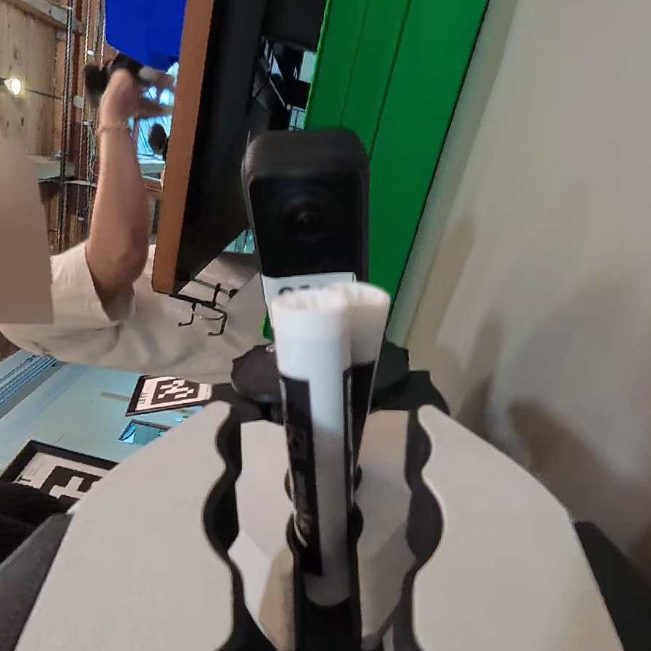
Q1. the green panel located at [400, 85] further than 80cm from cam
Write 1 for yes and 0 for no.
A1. 0

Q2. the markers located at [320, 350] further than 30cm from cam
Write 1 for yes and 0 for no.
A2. 0

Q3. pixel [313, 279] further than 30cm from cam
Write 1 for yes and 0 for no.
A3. 0

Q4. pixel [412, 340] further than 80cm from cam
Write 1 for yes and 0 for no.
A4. 0

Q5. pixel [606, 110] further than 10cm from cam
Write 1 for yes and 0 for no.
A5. 1

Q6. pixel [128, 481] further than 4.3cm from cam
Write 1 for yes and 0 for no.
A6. 1

